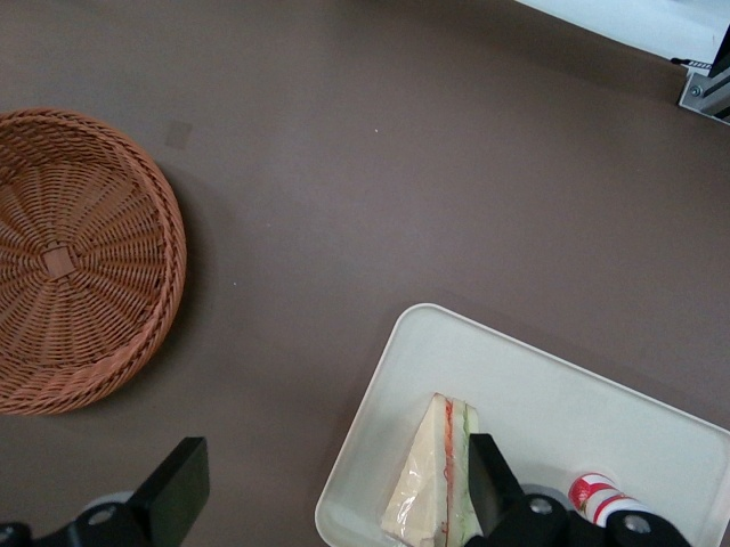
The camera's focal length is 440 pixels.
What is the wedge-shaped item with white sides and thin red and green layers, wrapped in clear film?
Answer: It is a wrapped sandwich.
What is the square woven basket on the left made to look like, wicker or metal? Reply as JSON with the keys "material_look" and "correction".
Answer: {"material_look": "wicker", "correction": "The basket is round, not square."}
How far is the cream tray at pixel (548,398) from me, looking through this camera, in centimetres?
Answer: 44.8cm.
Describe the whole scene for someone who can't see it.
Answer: A round woven basket sits empty on the left of a plain brownish-grey surface. At the lower right, a pale rectangular tray holds a wrapped sandwich and a small red and white item. Black gripper fingers reach in from the bottom edge, and a bit of metal framing shows in the top right corner.
